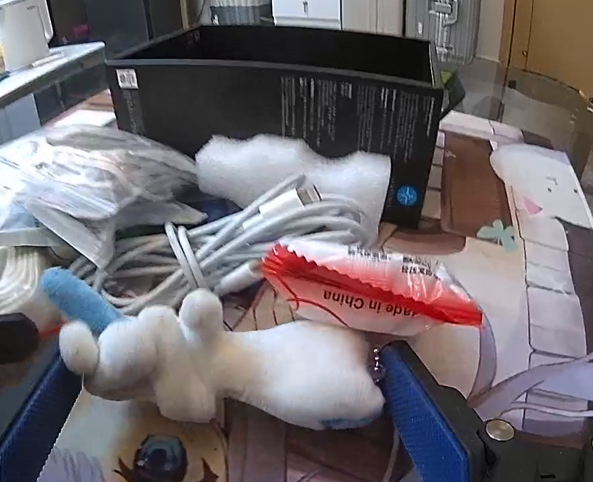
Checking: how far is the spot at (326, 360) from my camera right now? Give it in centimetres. 10.4 cm
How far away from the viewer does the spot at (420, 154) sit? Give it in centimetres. 18.0 cm
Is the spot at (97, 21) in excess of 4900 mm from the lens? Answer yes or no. no
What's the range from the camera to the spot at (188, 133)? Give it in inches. 8.2 in
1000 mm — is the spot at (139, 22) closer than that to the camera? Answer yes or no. no
